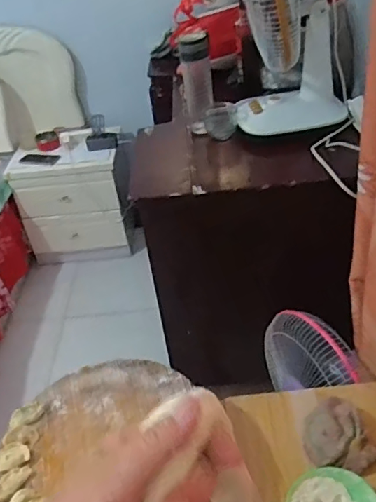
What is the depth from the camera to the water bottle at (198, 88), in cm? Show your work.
Opposite edges: (192, 32), (201, 134)
Actual span across the line of sight: about 27.3 cm
Span in pixels = sqrt((201 - 192)^2 + (134 - 32)^2) = 102 px
Focal length: about 500 px
Depth = focal length * actual span / span in pixels = 500 * 27.3 / 102 = 133.8 cm
